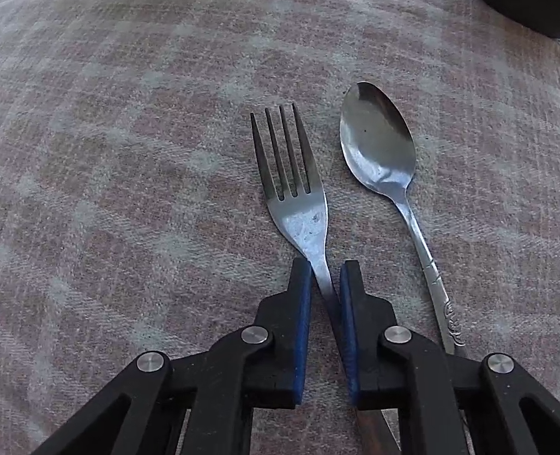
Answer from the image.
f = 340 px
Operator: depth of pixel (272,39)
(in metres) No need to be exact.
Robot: In camera coordinates, pixel (272,39) has a depth of 0.16 metres.
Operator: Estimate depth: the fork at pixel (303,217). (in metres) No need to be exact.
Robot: Measured from the camera, the fork at pixel (303,217) is 0.13 metres away.
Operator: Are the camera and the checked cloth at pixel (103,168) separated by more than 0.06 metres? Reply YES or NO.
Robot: YES
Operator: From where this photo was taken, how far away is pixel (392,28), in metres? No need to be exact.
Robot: The z-distance from the camera to pixel (392,28) is 0.17 metres.
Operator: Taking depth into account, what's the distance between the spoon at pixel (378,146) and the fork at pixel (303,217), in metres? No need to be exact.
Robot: In the real scene, the spoon at pixel (378,146) and the fork at pixel (303,217) are separated by 0.04 metres, point to point.
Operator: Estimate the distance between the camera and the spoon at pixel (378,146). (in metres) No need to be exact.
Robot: Looking through the camera, the spoon at pixel (378,146) is about 0.14 metres away.
